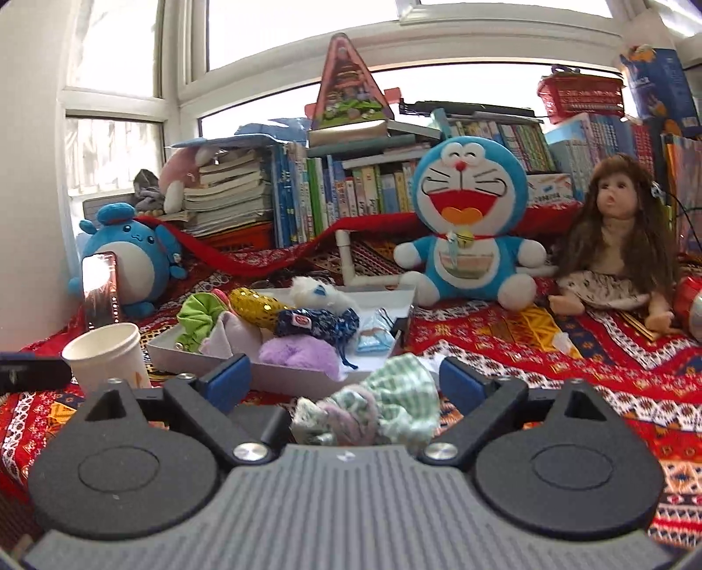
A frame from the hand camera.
more remote of pixel (456, 108) and pixel (333, 432) - Pixel (456, 108)
estimated depth of pixel (173, 232) - 0.606 metres
pixel (213, 246) depth estimate - 0.649 metres
